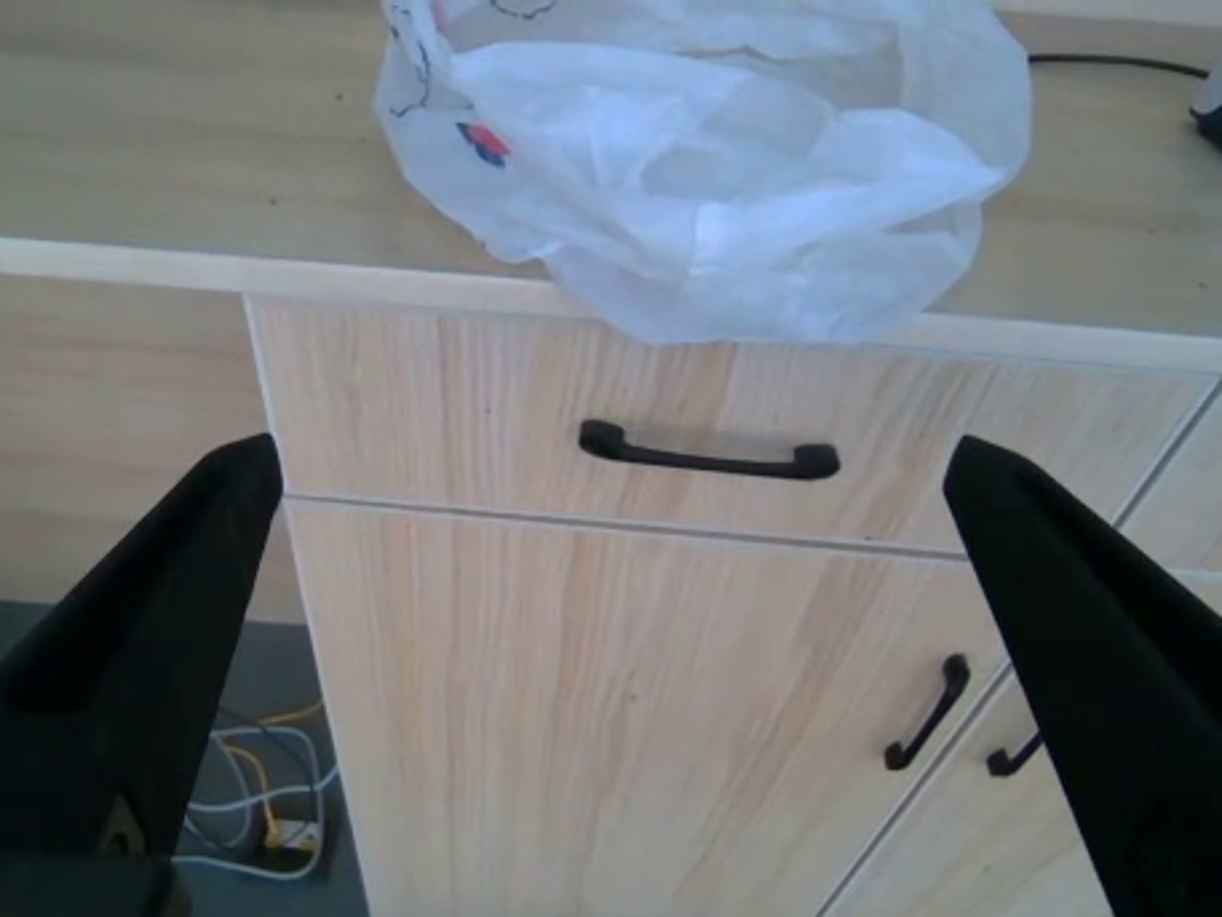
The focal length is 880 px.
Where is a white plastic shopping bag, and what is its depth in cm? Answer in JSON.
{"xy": [736, 156], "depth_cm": 30.3}
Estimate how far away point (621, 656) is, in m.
0.56
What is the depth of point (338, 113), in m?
0.48
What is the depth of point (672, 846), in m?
0.74
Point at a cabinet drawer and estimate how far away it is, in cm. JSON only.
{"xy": [434, 405], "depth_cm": 42.8}
